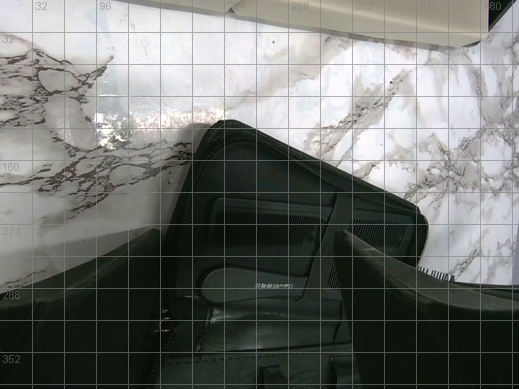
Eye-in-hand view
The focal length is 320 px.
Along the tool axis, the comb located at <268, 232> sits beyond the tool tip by 19 mm.
